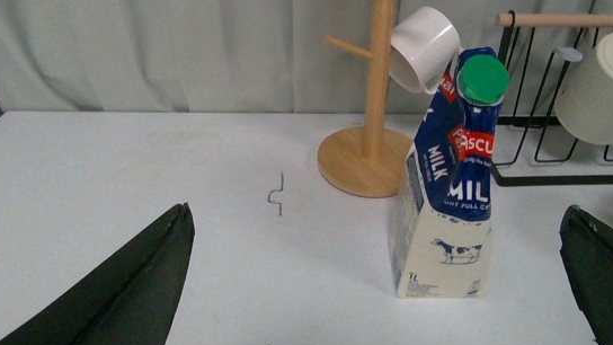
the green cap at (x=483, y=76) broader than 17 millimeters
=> yep
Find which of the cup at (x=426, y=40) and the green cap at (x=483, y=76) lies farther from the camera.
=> Out of the cup at (x=426, y=40) and the green cap at (x=483, y=76), the one further from the camera is the cup.
